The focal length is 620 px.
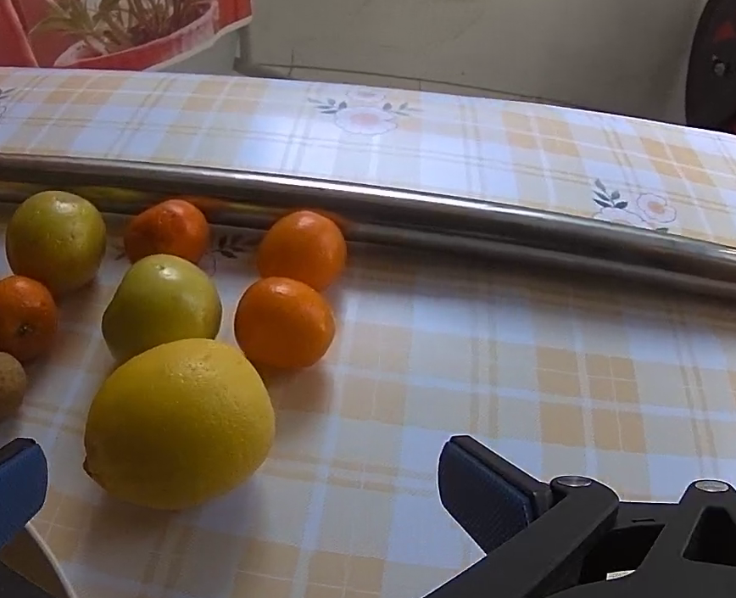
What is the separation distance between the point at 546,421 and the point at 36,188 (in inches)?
10.56

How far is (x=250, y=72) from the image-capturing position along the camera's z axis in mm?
1299

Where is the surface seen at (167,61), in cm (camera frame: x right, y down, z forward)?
(-33.9, -42.0, 101.7)

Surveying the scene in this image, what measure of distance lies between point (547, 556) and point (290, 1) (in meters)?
1.36

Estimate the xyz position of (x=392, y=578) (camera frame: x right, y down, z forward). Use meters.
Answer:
(0.011, 0.094, 0.201)

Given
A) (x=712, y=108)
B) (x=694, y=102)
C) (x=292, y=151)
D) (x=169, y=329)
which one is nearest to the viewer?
(x=169, y=329)

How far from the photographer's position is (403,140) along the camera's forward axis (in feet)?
1.24

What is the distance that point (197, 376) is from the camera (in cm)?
18.7

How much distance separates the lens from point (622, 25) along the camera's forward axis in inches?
49.38

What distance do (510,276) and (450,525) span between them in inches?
5.12

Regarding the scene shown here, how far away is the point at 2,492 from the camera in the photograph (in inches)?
3.75

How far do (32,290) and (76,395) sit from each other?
0.154ft

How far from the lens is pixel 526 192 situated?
353 mm

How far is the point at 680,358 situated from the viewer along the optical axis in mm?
278

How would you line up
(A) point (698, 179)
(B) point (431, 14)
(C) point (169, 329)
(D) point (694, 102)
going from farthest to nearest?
(B) point (431, 14), (D) point (694, 102), (A) point (698, 179), (C) point (169, 329)

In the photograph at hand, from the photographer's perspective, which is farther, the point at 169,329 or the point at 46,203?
the point at 46,203

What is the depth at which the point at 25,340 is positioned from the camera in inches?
8.96

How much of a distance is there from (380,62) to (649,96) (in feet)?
2.15

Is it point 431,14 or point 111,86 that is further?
point 431,14

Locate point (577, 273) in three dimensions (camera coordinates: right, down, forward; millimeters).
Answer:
(106, -12, 306)

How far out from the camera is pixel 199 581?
0.627 feet

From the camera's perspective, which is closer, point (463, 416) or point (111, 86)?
point (463, 416)

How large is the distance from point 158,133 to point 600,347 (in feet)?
0.91
